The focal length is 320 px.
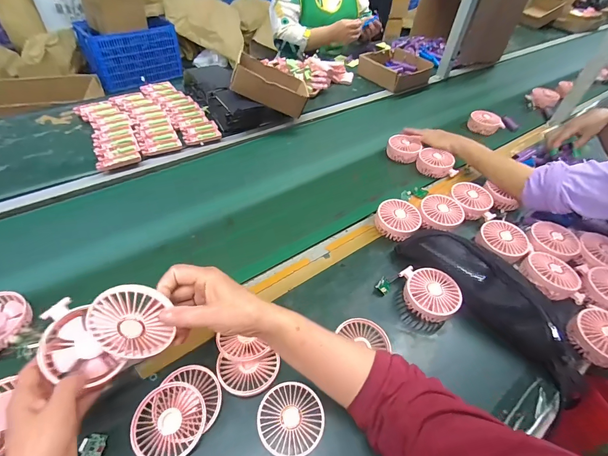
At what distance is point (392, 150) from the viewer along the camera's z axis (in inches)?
33.30

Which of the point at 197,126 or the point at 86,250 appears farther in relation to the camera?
the point at 197,126

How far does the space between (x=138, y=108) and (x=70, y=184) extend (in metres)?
0.33

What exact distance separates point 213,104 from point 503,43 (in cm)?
135.6

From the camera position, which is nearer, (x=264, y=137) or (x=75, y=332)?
(x=75, y=332)

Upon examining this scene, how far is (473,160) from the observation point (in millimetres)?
780

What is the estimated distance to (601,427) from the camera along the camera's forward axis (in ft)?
2.47

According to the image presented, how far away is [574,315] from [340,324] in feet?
1.31

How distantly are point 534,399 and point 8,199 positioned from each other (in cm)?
103.4

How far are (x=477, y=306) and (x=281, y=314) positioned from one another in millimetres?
358

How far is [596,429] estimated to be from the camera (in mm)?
761

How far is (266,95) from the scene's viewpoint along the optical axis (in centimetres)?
87.5

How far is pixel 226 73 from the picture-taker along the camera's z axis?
91.7 centimetres

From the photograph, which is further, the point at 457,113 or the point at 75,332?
the point at 457,113

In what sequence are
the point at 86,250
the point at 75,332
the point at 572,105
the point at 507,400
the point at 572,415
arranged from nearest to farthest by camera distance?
the point at 75,332
the point at 507,400
the point at 86,250
the point at 572,415
the point at 572,105

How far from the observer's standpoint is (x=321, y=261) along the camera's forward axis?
595 mm

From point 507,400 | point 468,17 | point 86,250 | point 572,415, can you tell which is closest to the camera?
point 507,400

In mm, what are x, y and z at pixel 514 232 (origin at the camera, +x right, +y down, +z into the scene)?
(411, 9, 618)

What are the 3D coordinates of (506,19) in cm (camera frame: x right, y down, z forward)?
(81.3, -83.4, 126.7)

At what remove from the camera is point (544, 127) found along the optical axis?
3.327 ft

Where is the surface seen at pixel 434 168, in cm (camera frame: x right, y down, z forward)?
(32.5, -14.7, 78.6)

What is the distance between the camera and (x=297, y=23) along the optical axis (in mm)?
1281

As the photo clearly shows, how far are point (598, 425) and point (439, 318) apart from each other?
2.083 feet
